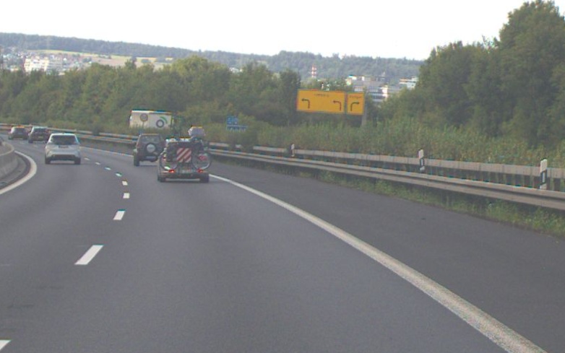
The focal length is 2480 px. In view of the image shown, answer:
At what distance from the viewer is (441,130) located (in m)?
73.1

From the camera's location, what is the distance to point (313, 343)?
18770mm

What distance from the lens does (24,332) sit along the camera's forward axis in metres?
19.6

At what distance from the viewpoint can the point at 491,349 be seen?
1845cm

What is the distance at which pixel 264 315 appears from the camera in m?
21.8

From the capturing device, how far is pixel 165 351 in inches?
717

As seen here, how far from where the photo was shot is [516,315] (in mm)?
22074
